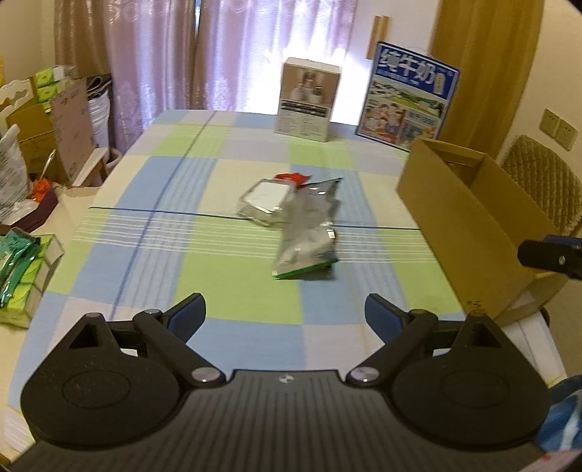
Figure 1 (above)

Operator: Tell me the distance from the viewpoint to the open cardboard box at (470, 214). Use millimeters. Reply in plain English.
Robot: Roughly 316 millimetres from the viewpoint.
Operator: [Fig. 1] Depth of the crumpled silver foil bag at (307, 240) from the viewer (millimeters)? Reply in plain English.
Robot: Somewhere near 328 millimetres.
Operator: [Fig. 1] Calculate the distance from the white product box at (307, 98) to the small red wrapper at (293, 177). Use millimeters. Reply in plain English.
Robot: Roughly 244 millimetres in a straight line.
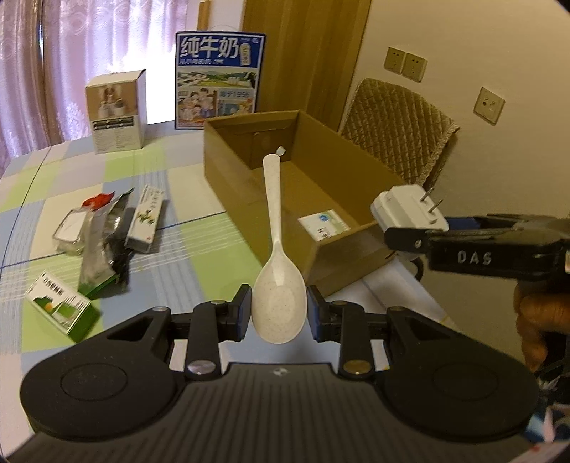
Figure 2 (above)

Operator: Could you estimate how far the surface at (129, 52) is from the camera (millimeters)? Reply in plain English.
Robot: I'd say 1022 millimetres.
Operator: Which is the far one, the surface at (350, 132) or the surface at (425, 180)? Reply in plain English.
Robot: The surface at (350, 132), I'd say.
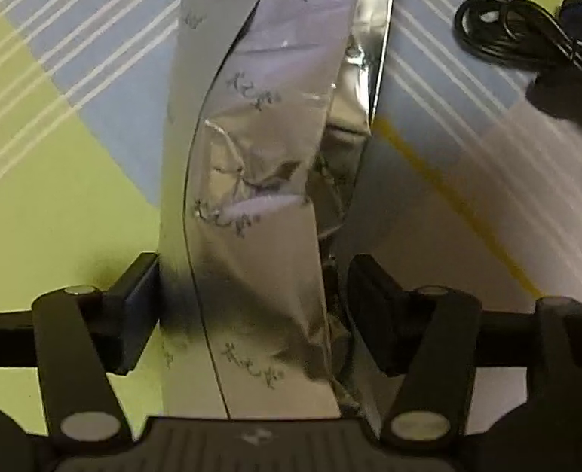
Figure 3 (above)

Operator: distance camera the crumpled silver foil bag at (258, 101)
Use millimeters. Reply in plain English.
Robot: Estimated at 117 millimetres.
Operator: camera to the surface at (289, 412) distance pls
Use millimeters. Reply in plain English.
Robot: It's 111 millimetres away.
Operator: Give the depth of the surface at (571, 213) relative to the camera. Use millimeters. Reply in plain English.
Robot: Estimated at 173 millimetres.
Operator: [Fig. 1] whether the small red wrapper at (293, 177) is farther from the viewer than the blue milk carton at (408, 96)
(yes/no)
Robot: no
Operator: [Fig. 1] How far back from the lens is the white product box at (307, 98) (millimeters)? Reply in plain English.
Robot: About 566 millimetres from the camera.
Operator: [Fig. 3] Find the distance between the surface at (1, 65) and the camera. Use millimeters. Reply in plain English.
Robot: Somewhere near 176 millimetres.
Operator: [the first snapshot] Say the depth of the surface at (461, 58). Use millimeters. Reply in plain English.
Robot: The surface at (461, 58) sits about 597 millimetres away.
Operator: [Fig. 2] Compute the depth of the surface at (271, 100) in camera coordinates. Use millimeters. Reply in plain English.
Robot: Maybe 845 millimetres.
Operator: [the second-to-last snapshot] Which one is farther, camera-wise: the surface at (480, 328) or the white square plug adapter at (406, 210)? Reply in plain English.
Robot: The surface at (480, 328), I'd say.
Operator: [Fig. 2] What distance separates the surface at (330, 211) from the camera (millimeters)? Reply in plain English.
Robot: Estimated at 458 millimetres.
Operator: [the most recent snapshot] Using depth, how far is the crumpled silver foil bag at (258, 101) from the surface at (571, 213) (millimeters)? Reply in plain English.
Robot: Around 118 millimetres.
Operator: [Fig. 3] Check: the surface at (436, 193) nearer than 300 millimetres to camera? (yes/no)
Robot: yes
